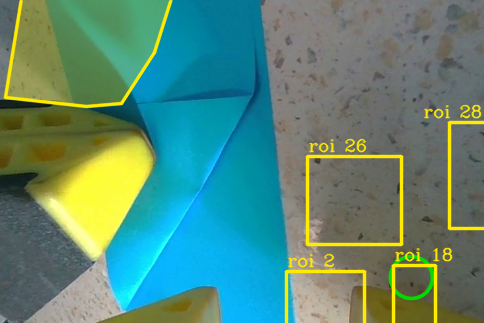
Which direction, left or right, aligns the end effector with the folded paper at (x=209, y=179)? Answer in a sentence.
The side of the gripper that the folded paper at (x=209, y=179) is on is the left.
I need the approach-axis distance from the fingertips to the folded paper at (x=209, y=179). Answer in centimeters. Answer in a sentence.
The forward distance from the fingertips along the tool axis to the folded paper at (x=209, y=179) is 4.1 centimeters.
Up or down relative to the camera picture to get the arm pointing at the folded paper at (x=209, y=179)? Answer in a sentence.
In the wrist camera image, pointing straight at the folded paper at (x=209, y=179) requires the gripper to move up.
